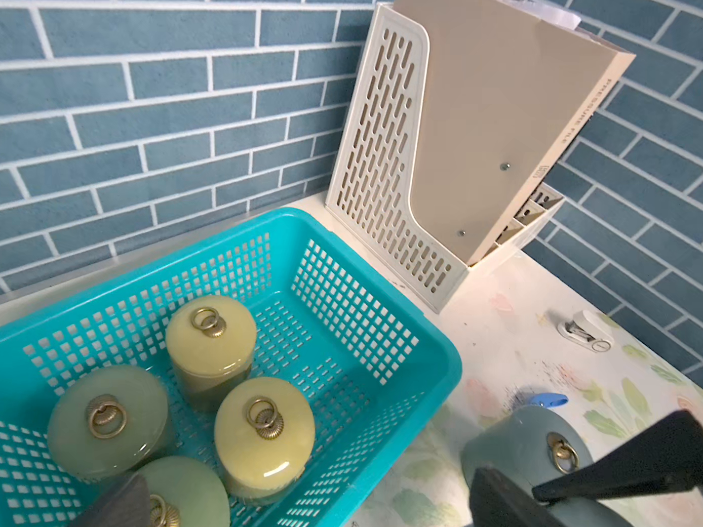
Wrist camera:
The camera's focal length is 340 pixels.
| point (407, 408) z distance from camera | 12 in |
| distance camera to point (560, 86) | 13 in |
| point (32, 261) camera range | 15 in |
| camera proximity point (394, 520) vs point (189, 121) | point (394, 520) |
| estimated depth of point (445, 484) | 14 in |
| point (409, 8) camera depth | 16 in |
